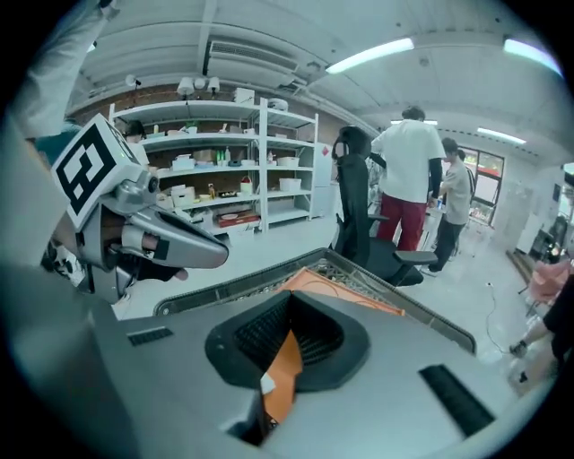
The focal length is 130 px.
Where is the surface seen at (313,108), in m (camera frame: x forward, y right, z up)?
(2.576, 0.535, 2.718)

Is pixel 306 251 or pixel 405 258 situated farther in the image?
pixel 306 251

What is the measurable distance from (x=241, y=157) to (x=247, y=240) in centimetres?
149.1

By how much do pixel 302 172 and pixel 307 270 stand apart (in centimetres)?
256.3

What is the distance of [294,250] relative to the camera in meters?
1.789

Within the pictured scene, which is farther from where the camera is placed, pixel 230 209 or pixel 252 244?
pixel 230 209

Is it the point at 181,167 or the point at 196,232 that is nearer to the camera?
the point at 196,232

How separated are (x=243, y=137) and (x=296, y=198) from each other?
1659mm

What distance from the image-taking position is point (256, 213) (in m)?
2.275

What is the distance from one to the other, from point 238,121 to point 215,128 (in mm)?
400

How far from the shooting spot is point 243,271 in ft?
4.636

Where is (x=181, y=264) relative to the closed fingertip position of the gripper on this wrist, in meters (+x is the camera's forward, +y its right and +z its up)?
(0.001, -0.098, 0.016)

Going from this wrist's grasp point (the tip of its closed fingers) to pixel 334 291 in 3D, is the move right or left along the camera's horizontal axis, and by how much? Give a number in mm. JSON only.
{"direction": "right", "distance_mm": 104}

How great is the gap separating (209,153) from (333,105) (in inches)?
107.32

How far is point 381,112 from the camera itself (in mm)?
2460

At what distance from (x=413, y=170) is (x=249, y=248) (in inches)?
75.63

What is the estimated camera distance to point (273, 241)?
1.990 meters

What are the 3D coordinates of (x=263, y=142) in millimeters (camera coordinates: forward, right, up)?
(1704, -380, 1161)

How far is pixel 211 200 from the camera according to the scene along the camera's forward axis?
1.672 m

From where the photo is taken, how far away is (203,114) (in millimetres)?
1432

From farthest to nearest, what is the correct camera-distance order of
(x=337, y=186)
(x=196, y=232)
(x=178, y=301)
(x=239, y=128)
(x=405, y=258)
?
(x=337, y=186) > (x=239, y=128) > (x=405, y=258) > (x=178, y=301) > (x=196, y=232)

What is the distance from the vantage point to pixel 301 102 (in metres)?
2.378

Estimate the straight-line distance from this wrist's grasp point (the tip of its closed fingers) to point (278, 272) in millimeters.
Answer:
347

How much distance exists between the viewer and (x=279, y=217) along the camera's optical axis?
94.39 inches

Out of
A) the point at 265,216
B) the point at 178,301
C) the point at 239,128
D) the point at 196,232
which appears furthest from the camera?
the point at 265,216

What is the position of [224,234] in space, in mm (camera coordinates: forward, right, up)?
(2060, -1060, -148)

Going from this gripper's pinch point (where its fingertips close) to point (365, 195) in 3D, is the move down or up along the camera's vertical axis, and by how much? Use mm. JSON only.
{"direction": "up", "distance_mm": 164}
